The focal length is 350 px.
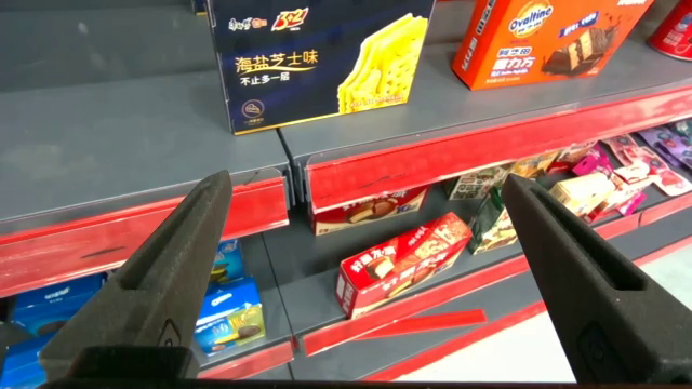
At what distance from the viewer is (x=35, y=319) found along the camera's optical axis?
419mm

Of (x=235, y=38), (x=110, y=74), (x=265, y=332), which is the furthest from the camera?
(x=265, y=332)

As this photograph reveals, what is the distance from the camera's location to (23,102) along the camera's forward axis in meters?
0.282

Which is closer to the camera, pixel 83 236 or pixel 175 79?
pixel 83 236

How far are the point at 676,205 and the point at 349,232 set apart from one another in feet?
2.498

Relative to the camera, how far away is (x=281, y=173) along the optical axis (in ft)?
0.846

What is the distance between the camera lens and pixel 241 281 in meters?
0.496

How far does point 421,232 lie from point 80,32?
514mm

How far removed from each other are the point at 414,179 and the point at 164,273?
0.808 feet

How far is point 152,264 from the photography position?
0.267ft

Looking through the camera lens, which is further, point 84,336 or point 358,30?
point 358,30

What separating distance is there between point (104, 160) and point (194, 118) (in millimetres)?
72

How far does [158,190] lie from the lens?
0.773 feet

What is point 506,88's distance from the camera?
350 millimetres

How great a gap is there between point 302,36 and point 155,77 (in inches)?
6.60

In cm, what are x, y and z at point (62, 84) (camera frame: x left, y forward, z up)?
(24.3, 30.2, 9.5)

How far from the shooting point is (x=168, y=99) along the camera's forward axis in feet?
0.982

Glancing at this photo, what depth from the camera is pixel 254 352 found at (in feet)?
1.843

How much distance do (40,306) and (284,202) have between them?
37.7 cm

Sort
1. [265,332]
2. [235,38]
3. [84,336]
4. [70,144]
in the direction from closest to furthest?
[84,336] → [235,38] → [70,144] → [265,332]

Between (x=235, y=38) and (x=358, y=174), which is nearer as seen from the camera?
(x=235, y=38)

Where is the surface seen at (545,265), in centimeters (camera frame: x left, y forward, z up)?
(-5.7, 9.9, -2.0)

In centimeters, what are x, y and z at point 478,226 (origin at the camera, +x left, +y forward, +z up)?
(-25.7, 67.5, -6.1)
